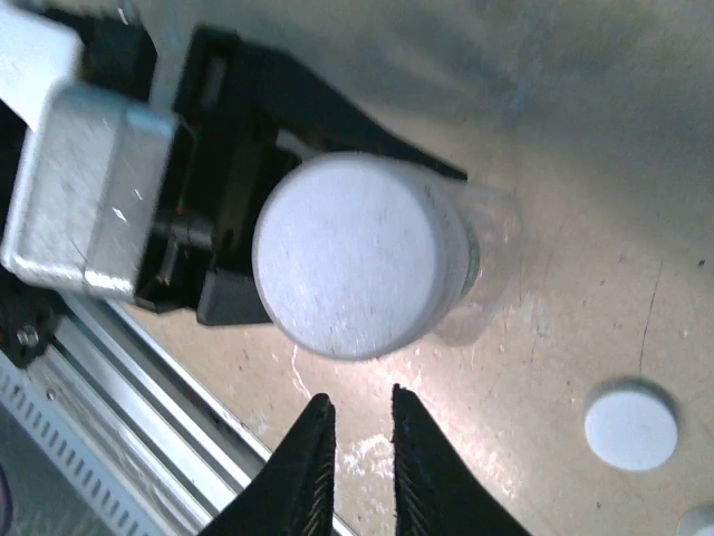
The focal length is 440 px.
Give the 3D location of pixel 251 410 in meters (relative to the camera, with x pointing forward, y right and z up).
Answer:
(0.286, -0.069, -0.095)

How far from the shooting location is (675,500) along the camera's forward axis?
8.26 inches

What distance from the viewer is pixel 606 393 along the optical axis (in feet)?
0.695

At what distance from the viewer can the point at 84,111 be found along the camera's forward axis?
8.2cm

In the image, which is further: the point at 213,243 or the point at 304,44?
the point at 304,44

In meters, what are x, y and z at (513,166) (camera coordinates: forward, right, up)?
(0.224, 0.080, 0.051)

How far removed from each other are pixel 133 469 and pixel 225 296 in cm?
26.0

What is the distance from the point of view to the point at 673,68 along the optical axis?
0.650ft

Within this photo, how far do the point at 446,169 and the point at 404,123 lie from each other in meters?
0.097

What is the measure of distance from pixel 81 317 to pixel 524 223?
0.324m

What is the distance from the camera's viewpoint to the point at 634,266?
20.9 centimetres

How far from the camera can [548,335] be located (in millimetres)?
224

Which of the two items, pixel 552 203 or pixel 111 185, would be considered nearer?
pixel 111 185

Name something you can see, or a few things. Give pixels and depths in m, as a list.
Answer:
- white bottle cap (345,255): 0.078 m

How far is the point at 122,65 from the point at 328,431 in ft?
0.283

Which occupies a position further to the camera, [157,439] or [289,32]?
[157,439]

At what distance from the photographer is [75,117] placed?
82 millimetres

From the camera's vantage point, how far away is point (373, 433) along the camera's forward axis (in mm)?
259
